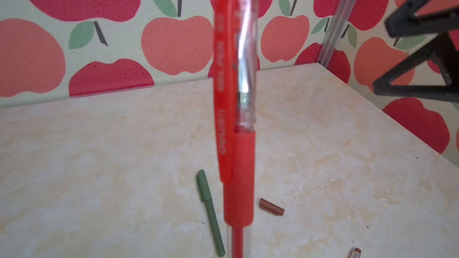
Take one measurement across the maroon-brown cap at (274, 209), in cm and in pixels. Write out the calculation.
Physical size ≈ 4.1 cm
Edge pixels: (259, 202), (283, 214)
Size in pixels = sqrt((283 - 259)^2 + (214 - 202)^2) = 27 px
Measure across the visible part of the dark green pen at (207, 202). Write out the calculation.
Physical size ≈ 13.4 cm
Edge pixels: (199, 171), (221, 256)
Size in pixels = sqrt((221 - 199)^2 + (256 - 171)^2) = 88 px
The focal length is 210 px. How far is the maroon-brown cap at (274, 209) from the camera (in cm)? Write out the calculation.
Distance from the camera = focal length * physical size / size in pixels = 210 * 4.1 / 27 = 31.9 cm
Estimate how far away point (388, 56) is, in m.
0.63
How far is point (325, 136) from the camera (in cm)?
50.0
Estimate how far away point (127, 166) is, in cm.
36.4
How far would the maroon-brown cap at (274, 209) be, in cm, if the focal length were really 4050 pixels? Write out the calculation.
Distance from the camera = focal length * physical size / size in pixels = 4050 * 4.1 / 27 = 615.0 cm
